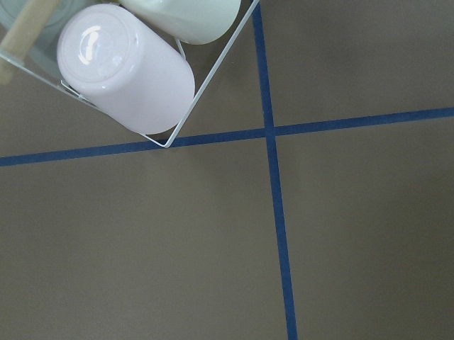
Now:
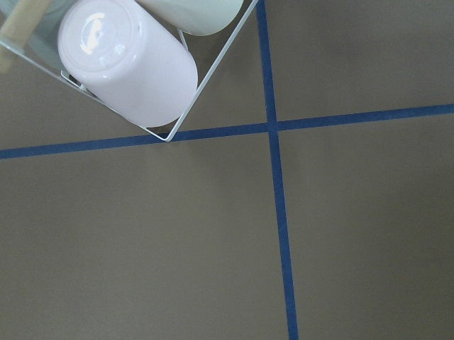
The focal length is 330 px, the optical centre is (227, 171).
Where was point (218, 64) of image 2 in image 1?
[216, 71]
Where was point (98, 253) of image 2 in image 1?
[99, 259]
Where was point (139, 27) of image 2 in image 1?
[136, 38]
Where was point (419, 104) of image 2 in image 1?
[415, 108]
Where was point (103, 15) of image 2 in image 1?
[100, 28]
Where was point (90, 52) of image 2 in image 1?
[88, 64]
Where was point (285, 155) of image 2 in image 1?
[283, 160]
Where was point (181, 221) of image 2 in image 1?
[180, 226]
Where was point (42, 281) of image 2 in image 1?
[44, 287]
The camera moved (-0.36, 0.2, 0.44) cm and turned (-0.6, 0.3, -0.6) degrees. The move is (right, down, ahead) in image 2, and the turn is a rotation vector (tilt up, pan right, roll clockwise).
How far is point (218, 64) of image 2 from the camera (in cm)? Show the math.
In image 1: (216, 71)
Lens distortion: small
Without the rotation = (216, 71) rotated by (0.6, -0.3, 0.6) degrees = (215, 67)
Parallax in x = 215 - 218 = -3 px, too small to triangulate
Depth: about 35.2 cm
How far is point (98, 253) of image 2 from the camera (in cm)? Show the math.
In image 1: (99, 259)
Lens distortion: small
Without the rotation = (99, 259) rotated by (0.6, -0.3, 0.6) degrees = (96, 254)
Parallax in x = 96 - 98 = -2 px, too small to triangulate
Depth: about 35.5 cm
